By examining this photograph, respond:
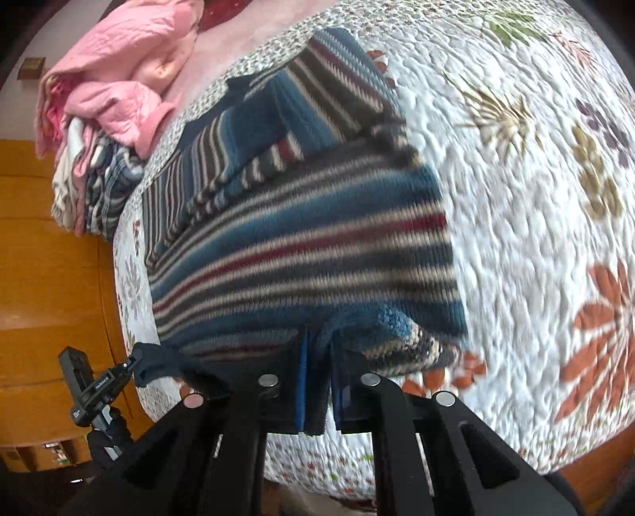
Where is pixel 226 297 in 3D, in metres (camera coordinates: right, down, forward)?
(-0.116, 0.034, 0.293)

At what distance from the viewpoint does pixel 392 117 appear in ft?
0.567

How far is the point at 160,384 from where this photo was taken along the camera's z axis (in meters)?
0.459

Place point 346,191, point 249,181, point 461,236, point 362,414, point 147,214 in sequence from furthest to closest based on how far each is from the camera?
1. point 147,214
2. point 249,181
3. point 346,191
4. point 461,236
5. point 362,414

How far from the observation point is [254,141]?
25.4cm

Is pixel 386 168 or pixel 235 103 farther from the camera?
pixel 235 103

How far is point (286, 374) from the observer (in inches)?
3.12

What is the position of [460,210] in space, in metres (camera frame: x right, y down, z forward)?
(0.117, -0.049, 0.171)

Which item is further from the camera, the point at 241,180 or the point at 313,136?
the point at 241,180

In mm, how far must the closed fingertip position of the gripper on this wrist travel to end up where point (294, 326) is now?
119

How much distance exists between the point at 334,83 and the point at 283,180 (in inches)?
4.74

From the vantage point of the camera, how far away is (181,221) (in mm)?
329

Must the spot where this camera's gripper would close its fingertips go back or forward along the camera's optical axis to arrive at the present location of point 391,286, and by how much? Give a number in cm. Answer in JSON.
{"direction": "forward", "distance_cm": 6.5}

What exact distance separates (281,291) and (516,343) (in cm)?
23.1

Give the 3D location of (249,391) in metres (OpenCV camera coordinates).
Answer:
(-0.021, 0.038, 0.067)

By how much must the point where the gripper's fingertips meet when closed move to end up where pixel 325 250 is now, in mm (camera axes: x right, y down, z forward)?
(6, -55, 96)

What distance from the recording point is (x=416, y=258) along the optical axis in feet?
0.586

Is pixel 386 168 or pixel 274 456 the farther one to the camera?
pixel 274 456

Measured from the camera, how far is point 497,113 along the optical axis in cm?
14.0

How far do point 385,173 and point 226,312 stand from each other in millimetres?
244

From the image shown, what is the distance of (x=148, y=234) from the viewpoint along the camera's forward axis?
419mm

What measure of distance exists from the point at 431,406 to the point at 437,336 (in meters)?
0.126

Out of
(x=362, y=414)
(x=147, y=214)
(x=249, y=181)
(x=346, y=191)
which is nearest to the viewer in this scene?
(x=362, y=414)

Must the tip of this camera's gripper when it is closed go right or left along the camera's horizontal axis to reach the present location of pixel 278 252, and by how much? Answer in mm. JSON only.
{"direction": "left", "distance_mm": 42}

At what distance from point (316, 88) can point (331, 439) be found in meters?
0.390

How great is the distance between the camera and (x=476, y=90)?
0.147 meters

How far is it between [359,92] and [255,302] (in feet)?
0.806
